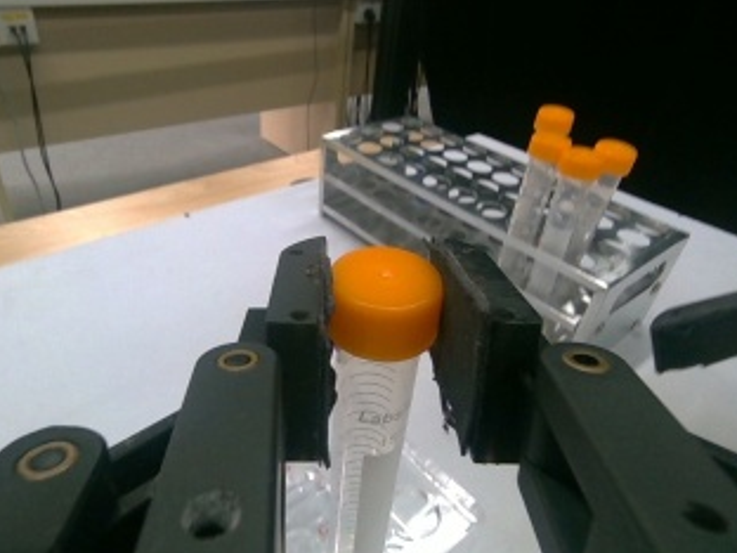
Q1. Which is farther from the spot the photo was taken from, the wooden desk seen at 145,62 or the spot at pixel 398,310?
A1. wooden desk seen at 145,62

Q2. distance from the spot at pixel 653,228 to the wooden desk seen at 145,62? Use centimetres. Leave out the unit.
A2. 147.5

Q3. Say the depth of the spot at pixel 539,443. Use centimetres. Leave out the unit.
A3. 7.7

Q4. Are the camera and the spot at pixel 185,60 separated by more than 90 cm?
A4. Yes

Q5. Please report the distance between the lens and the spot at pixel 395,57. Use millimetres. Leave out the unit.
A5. 1481

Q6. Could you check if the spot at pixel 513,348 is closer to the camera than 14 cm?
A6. Yes

